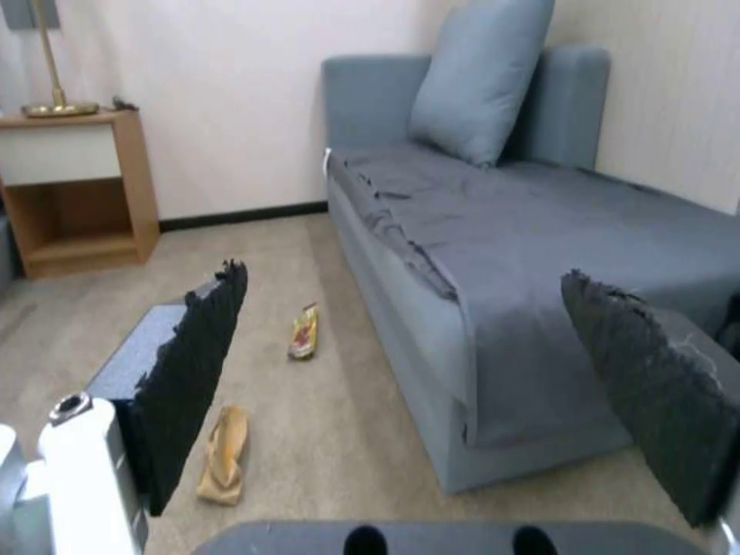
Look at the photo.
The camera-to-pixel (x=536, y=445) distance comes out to 2ft.
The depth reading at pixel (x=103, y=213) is 5ft.
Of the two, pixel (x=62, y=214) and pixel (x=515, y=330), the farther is pixel (x=62, y=214).
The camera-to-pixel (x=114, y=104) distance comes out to 5ft.
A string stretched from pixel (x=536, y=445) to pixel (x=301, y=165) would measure 5ft.
